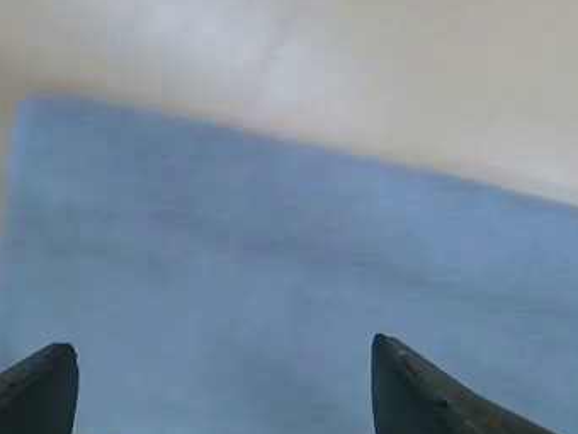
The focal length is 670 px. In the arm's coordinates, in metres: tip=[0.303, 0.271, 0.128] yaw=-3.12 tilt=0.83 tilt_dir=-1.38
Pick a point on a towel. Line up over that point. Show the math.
Towel: at (361, 315)
Where the gripper would land: (283, 304)
Error right in the image ~ 0.029 m
Error up in the image ~ -0.004 m
Image right, in the arm's axes = (cos(yaw), sin(yaw)) = (cos(-3.12), sin(-3.12)) = (-1.000, -0.022)
Image up, in the arm's axes = (-sin(yaw), cos(yaw)) = (0.022, -1.000)
Move = error right * image right + error up * image up = 0.029 * (-1.000, -0.022) + (-0.004) * (0.022, -1.000) = (-0.029, 0.003) m
Goal = tip + move = (0.303, 0.271) + (-0.029, 0.003) = (0.274, 0.274) m
Length of the move = sqrt((-0.029)**2 + 0.003**2) = 0.029 m
Lined up before moving (within 0.02 m)? 0.029 >= 0.02, so no
